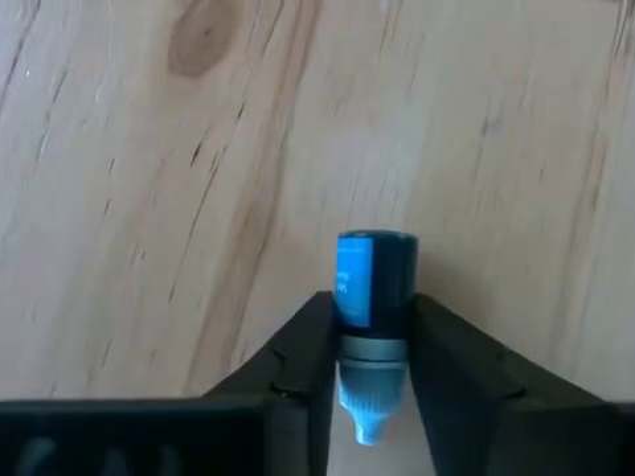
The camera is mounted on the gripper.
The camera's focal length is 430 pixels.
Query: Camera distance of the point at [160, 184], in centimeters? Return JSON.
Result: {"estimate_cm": 10.9}
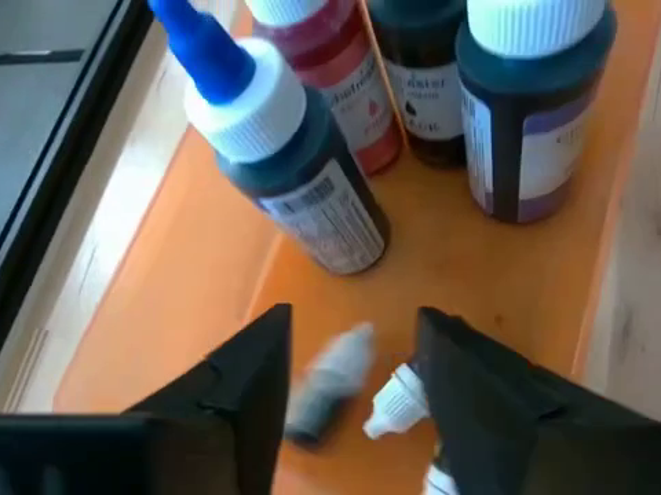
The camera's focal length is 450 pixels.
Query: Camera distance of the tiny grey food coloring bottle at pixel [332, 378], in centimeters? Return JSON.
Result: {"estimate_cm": 15.5}
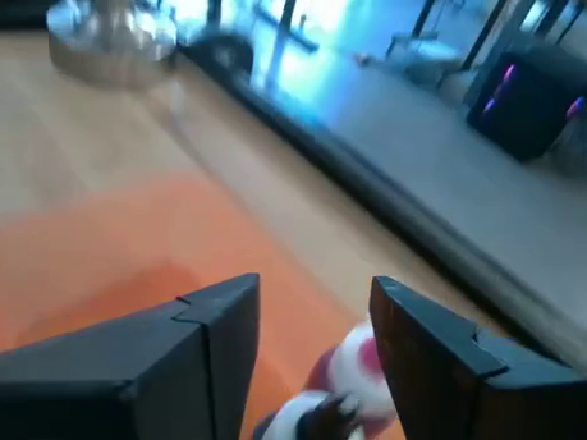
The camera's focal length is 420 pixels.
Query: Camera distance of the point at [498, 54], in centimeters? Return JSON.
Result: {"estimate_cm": 246.9}
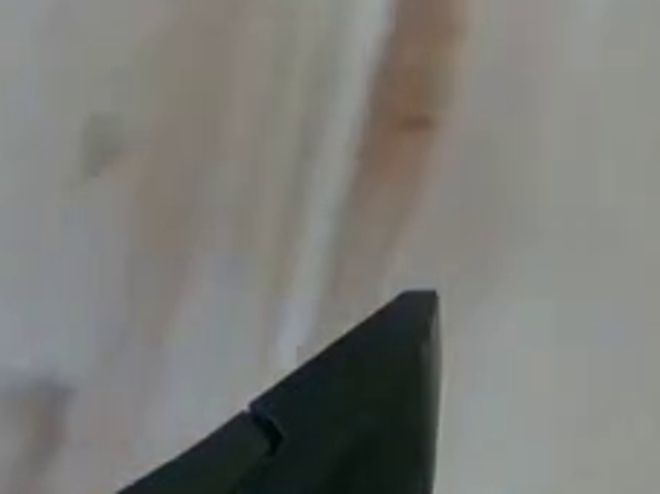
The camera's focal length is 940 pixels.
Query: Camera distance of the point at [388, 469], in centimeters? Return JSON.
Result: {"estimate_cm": 7.9}
